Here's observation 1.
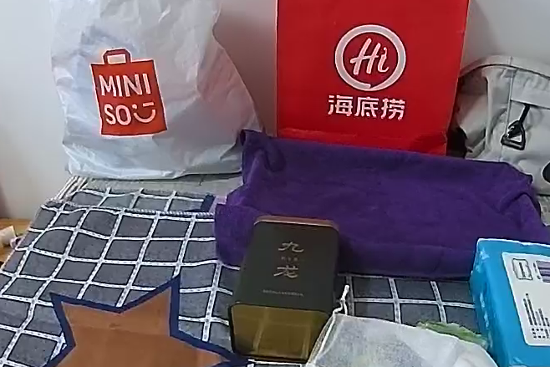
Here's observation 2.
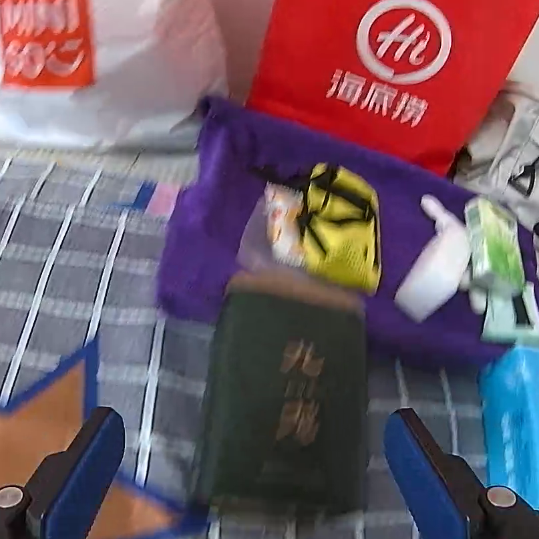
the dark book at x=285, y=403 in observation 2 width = 3.1 inches
